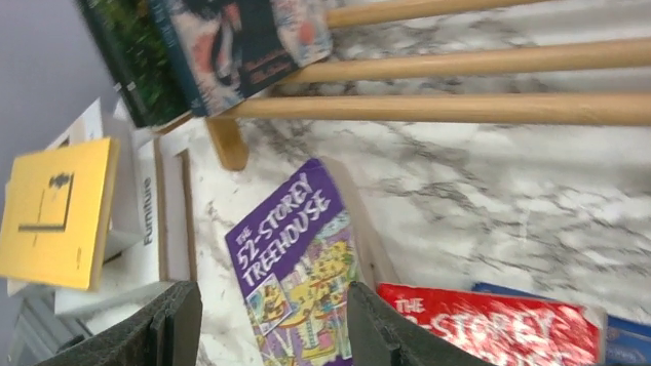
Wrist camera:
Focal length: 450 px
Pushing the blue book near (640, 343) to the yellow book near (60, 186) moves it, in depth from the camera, farther
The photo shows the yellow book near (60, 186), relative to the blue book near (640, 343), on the left.
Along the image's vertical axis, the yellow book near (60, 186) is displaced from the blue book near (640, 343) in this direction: up.
